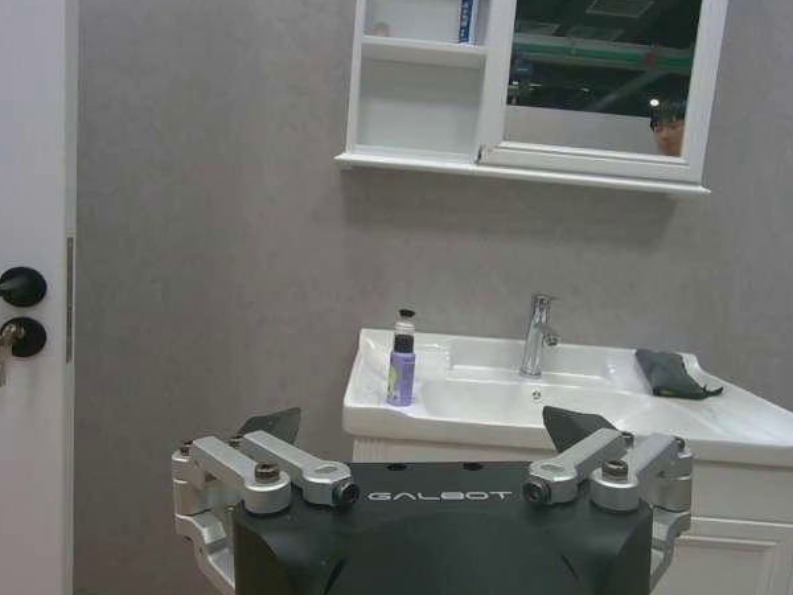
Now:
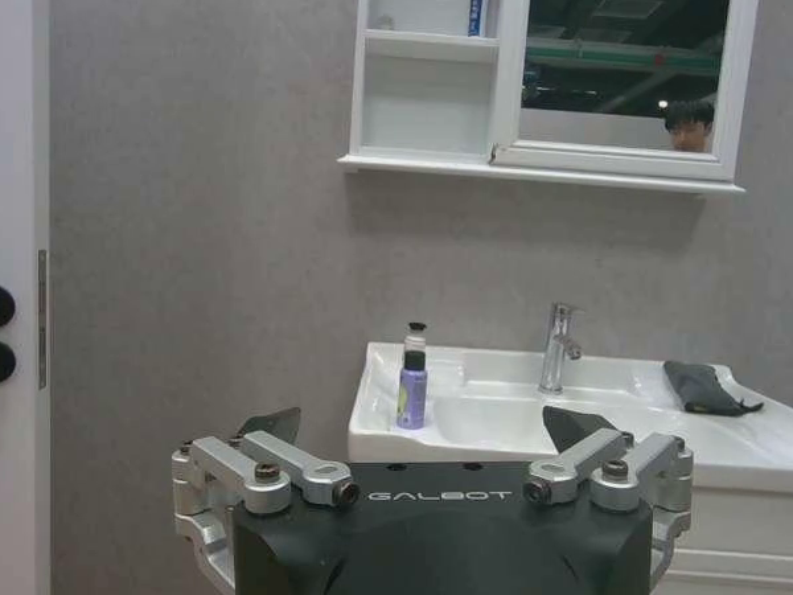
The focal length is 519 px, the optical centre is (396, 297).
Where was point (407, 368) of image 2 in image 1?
[397, 350]
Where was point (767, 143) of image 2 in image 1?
[734, 147]
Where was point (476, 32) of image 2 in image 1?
[466, 39]
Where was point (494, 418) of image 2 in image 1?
[478, 399]
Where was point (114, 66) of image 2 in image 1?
[123, 65]
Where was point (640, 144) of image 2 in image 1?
[616, 147]
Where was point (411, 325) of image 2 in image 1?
[401, 312]
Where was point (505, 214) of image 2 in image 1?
[491, 210]
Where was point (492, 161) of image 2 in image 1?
[478, 161]
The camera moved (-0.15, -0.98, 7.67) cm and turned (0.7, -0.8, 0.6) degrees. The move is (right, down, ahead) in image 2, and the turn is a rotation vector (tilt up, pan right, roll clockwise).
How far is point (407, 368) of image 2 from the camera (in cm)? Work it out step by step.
Match in image 1: (397, 350)
Lens distortion: small
Corrected for the turn = (397, 350) rotated by (-0.7, 0.8, -0.6) degrees = (405, 356)
Shift in y = 356 − 368 = -12 px
Pixels from centre = 356 − 297 = 59 px
Depth = (focal length × move down − pixels from centre × move ahead) ÷ shift = (519 × (-0.98) − 59 × 7.67) ÷ (-12) = (-508.62 − 452.53) ÷ (-12) = -961.15 ÷ (-12) = 80.1 cm
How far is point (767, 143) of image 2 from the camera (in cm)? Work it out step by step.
Match in image 1: (734, 147)
Lens distortion: small
Corrected for the turn = (734, 147) rotated by (-0.7, 0.8, -0.6) degrees = (742, 149)
Shift in x = 742 − 767 = -25 px
Pixels from centre = 742 − 396 = 346 px
Depth = (focal length × move right − pixels from centre × move ahead) ÷ shift = (519 × (-0.15) − 346 × 7.67) ÷ (-25) = (-77.85 − 2653.82) ÷ (-25) = -2731.67 ÷ (-25) = 109.3 cm
